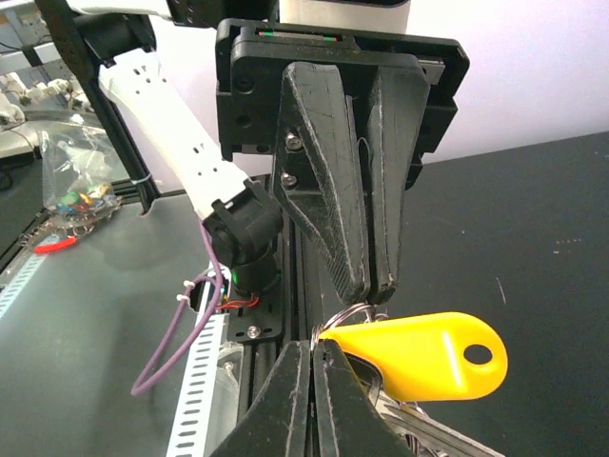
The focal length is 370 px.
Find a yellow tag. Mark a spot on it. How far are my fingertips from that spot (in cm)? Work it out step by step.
Where the fingertips would meet: at (311, 359), depth ~ 9.6 cm
Yellow tag: at (417, 352), depth ~ 8.9 cm
Ahead = object depth - fingertip depth = 8.9 - 9.6 = -0.7 cm
Right of the fingertips ~ 2.5 cm
Down from the fingertips ~ -0.4 cm
Distance = sqrt(ahead**2 + right**2 + down**2) = sqrt((-0.7)**2 + 2.5**2 + (-0.4)**2) = 2.6 cm
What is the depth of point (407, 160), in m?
0.121
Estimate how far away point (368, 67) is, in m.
0.131
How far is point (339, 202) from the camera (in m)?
0.114
